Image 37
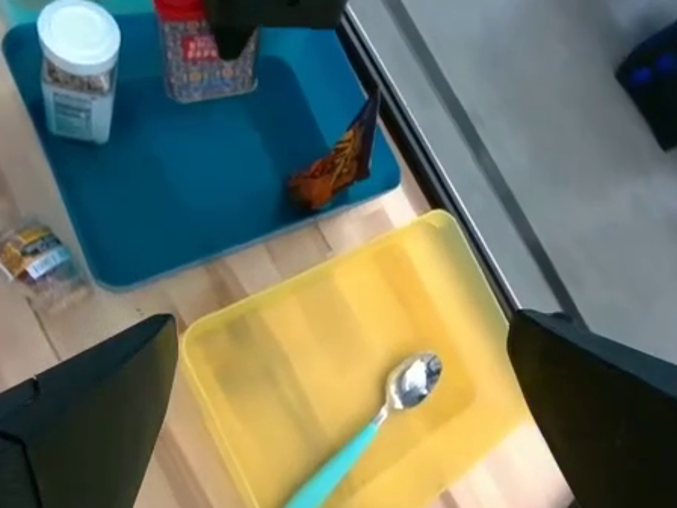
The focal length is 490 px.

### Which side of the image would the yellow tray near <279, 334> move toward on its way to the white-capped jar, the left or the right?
Left.

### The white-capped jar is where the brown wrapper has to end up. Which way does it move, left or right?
Left.

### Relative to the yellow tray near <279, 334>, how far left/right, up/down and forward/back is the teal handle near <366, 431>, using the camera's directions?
Right by 7.0 cm, down by 7.8 cm, back by 0.4 cm.

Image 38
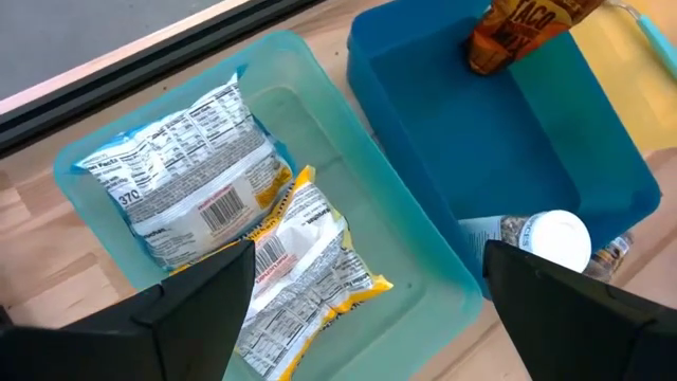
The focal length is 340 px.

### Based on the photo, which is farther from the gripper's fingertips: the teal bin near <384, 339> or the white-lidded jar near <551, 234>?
The teal bin.

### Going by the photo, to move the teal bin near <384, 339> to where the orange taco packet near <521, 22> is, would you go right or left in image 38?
Right.

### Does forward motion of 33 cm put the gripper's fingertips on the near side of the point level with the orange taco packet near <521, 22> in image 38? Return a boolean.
False

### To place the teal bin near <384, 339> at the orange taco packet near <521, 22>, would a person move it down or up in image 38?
Up.

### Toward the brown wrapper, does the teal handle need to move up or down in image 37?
Up.

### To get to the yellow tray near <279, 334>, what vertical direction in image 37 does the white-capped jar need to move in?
Down.

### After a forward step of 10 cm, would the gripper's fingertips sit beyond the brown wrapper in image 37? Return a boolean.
False

